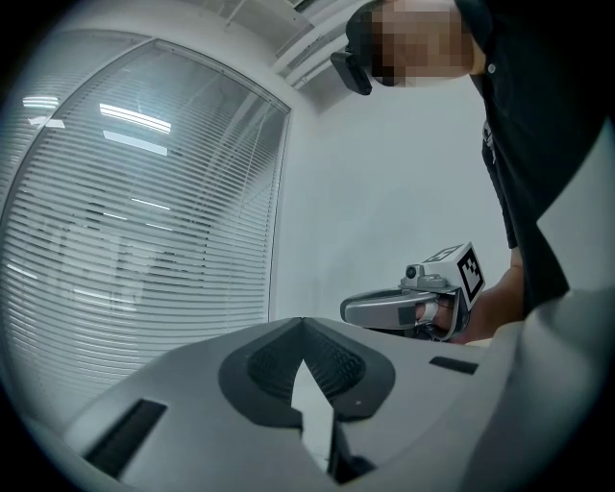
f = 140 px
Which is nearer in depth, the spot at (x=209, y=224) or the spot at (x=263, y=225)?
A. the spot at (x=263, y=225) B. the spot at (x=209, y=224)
B. the spot at (x=209, y=224)
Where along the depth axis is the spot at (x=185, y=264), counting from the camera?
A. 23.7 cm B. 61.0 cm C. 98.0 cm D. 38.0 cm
D. 38.0 cm
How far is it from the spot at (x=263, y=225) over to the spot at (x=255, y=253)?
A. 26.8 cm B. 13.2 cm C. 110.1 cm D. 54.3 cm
B. 13.2 cm
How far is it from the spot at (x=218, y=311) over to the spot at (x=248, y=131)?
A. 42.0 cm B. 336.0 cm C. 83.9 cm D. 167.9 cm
C. 83.9 cm
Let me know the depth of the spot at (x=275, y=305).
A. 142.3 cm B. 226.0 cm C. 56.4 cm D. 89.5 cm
C. 56.4 cm
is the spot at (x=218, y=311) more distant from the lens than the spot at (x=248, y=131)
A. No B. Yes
A. No
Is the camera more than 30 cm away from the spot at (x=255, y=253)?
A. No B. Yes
B. Yes
